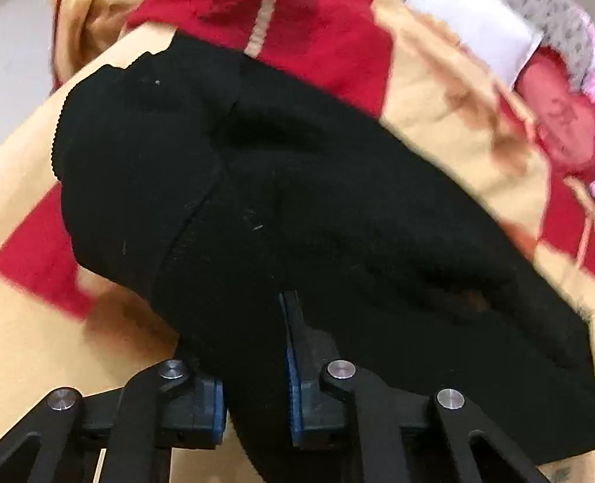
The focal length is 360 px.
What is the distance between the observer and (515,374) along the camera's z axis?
8.78 inches

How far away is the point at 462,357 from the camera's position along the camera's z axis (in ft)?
0.672

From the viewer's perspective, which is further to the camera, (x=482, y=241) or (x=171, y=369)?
(x=482, y=241)

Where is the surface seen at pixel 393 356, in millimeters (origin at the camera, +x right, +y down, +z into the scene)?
(51, 60, 178)

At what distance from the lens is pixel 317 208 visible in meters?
0.188

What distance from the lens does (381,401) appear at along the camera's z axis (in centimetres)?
7.3

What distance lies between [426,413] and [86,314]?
5.50 inches

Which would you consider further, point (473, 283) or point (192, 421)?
point (473, 283)

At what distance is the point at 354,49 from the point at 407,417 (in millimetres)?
315

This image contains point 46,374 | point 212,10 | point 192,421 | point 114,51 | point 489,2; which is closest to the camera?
point 192,421

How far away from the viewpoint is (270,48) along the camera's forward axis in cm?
28.9

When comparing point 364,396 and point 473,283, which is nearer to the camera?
point 364,396

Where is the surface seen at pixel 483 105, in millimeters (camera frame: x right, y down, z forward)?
(205, -141, 332)

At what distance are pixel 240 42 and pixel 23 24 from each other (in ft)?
3.584

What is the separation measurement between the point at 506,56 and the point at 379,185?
816 mm

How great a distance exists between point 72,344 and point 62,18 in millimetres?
397

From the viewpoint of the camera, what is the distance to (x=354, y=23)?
0.965ft

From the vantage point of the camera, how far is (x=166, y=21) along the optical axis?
0.247 metres

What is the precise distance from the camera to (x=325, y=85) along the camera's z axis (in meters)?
0.296

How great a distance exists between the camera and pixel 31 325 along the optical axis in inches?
4.83

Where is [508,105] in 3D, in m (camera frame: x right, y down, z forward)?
(0.361, -0.215, 0.496)

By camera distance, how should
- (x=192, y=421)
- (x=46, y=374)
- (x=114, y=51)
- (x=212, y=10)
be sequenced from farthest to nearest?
(x=212, y=10)
(x=114, y=51)
(x=46, y=374)
(x=192, y=421)

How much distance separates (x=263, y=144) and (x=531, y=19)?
1044mm
